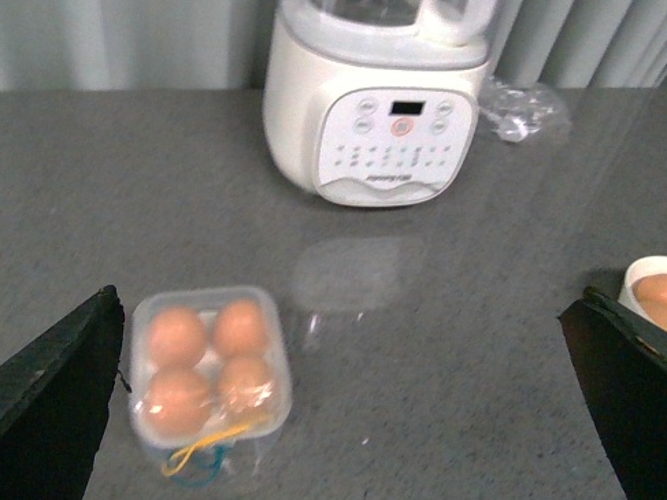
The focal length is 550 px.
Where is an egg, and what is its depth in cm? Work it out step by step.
Location: (175, 333)
Endpoints: (175, 307), (178, 366)
Apparent size = √((178 − 175)² + (366 − 307)²) = 59 px
Real size ≈ 4.0 cm
Depth = focal length × real size ÷ apparent size = 550 × 4.0 ÷ 59 = 37.3 cm
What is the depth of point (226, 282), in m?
0.47
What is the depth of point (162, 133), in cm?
64.7
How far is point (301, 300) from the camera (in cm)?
47.1
